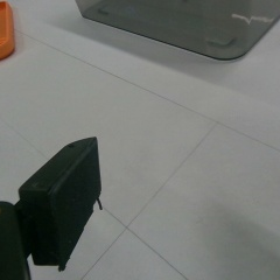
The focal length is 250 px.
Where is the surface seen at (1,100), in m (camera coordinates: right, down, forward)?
(-0.128, -0.037, 0.255)

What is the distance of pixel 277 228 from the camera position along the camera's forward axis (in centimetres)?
12.4

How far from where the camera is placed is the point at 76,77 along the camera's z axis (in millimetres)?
251

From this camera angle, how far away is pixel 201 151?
165 millimetres

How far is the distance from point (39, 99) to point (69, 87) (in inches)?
1.15

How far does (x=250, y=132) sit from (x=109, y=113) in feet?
0.362

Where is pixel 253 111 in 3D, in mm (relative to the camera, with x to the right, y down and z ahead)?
(82, -21, 174)

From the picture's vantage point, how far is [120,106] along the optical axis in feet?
0.693

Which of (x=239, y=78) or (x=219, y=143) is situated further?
(x=239, y=78)

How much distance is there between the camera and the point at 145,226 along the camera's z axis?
0.145 metres

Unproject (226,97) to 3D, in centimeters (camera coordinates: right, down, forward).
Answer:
(6.7, -3.3, 18.8)

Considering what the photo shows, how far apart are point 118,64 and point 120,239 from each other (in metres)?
0.166

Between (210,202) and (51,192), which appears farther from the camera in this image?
(210,202)

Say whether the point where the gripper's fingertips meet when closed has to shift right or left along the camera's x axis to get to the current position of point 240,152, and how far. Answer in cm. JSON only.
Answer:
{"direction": "right", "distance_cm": 4.2}

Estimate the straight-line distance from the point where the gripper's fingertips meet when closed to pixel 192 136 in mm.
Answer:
67

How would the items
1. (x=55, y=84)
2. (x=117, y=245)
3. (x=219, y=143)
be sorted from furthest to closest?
(x=55, y=84)
(x=219, y=143)
(x=117, y=245)

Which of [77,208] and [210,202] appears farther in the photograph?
[210,202]

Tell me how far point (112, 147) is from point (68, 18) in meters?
0.232

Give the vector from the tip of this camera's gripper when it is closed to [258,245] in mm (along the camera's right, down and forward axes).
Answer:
(37, 48, 12)

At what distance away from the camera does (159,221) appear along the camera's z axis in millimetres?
145

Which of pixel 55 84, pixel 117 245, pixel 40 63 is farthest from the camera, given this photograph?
pixel 40 63

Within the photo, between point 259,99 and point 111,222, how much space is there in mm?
134

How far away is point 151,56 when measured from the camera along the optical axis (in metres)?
0.244

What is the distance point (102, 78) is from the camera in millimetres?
241

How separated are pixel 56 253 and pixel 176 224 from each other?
83mm

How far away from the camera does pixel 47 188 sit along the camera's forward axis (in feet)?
0.223

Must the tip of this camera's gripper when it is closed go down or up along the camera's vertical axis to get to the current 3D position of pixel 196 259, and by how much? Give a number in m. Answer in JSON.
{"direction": "down", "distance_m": 0.055}
